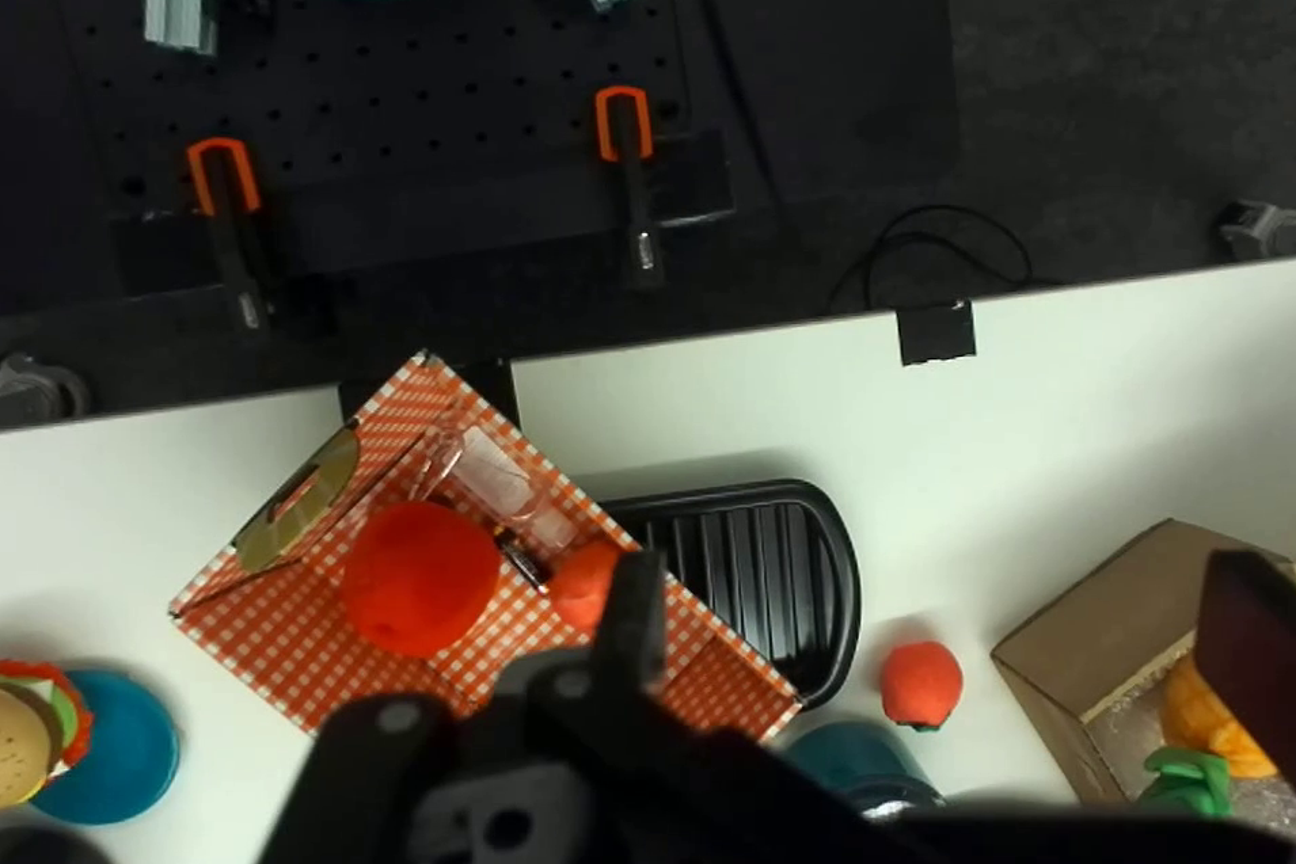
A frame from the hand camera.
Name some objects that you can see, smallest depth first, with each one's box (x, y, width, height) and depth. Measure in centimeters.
1. red ball: [341, 502, 161, 156], 50.0 cm
2. red checkered box: [171, 354, 627, 387], 52.2 cm
3. orange black clamp: [186, 137, 92, 195], 52.2 cm
4. orange black clamp: [594, 85, 71, 204], 54.6 cm
5. blue plate: [31, 670, 148, 155], 61.3 cm
6. red ball: [879, 642, 85, 88], 62.8 cm

